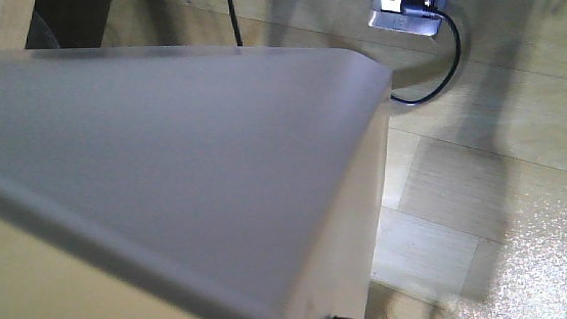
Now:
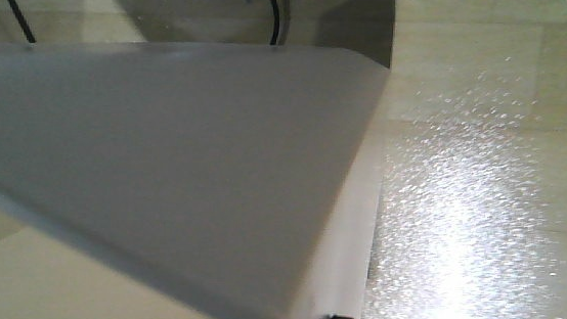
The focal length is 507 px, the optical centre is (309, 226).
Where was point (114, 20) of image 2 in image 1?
[307, 45]
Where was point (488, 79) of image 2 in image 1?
out of view
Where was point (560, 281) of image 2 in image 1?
out of view
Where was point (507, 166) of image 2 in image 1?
out of view
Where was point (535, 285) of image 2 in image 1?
out of view
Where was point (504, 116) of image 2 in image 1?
out of view
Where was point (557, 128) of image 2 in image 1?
out of view
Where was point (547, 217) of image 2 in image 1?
out of view
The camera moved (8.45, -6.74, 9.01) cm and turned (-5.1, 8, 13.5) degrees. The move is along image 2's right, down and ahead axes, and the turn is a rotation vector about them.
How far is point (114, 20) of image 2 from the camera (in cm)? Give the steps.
Same point in image 1: (307, 45)
Lens distortion: small
Without the rotation = (307, 45) rotated by (5.1, -8, -13.5) degrees = (185, 4)
Shift in x = 185 - 114 = 71 px
Pixels from centre = 185 - 309 = -124 px
Depth = (focal length * move right - pixels from centre * move ahead) / shift = (507 * 8.45 - (-124) * 9.01) / 71 = (4284.15 - (-1117.24)) / 71 = 5401.39 / 71 = 76.1 cm
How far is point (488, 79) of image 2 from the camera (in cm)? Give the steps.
Same point in image 1: out of view, so can't triangulate
Depth: about 65.6 cm
